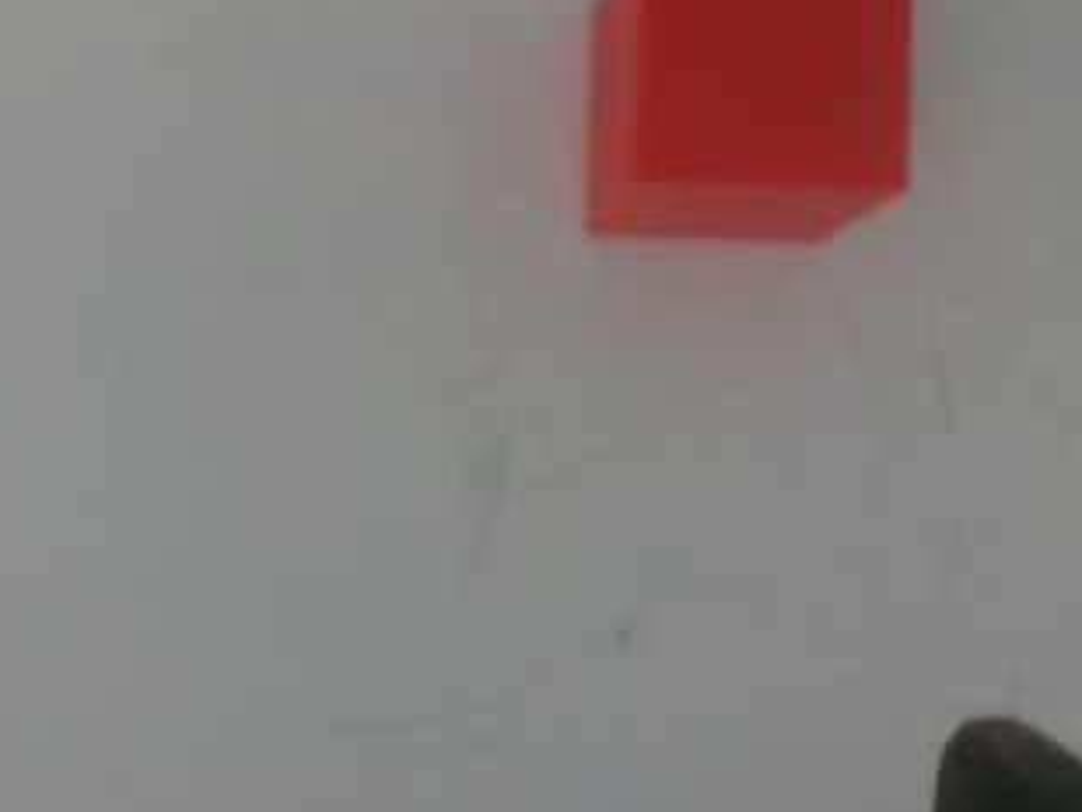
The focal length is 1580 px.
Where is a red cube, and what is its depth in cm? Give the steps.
Location: (751, 22)
Endpoints: (594, 72), (909, 83)
Size in the image = sqrt((909 - 594)^2 + (83 - 72)^2) = 315 px
True size ≈ 5.8 cm
Distance = focal length * true size / size in the image = 1580 * 5.8 / 315 = 29.1 cm
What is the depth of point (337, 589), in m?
0.319
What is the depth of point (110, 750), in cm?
31.6
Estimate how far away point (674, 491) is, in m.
0.323
